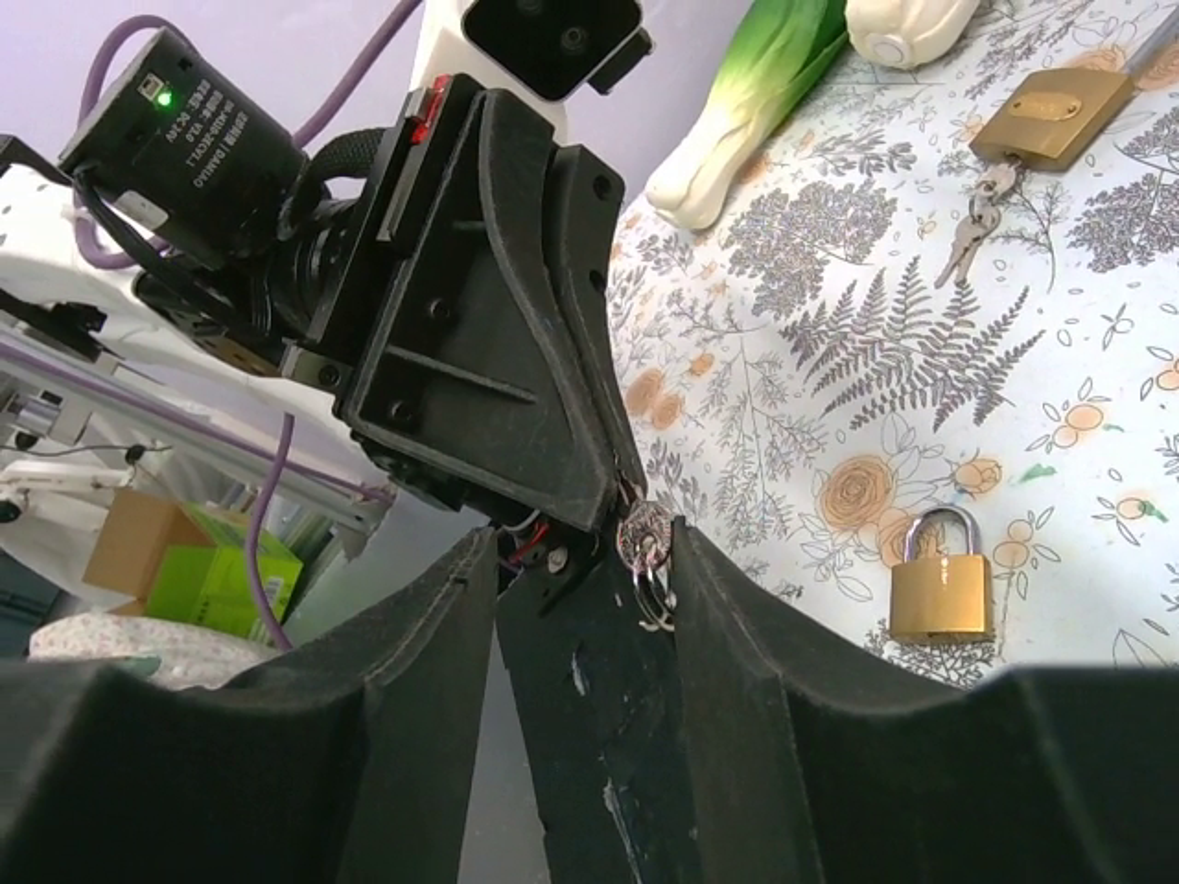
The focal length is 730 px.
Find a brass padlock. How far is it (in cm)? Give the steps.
Location: (940, 590)
Opposite edges: (892, 573), (990, 573)
Apparent size = 990 − 892 = 98 px
True size ≈ 3.7 cm
Distance = focal length × true size / apparent size = 730 × 3.7 / 98 = 27.6 cm
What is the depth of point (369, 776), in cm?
6.2
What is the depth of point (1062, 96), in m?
0.343
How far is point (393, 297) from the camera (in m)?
0.193
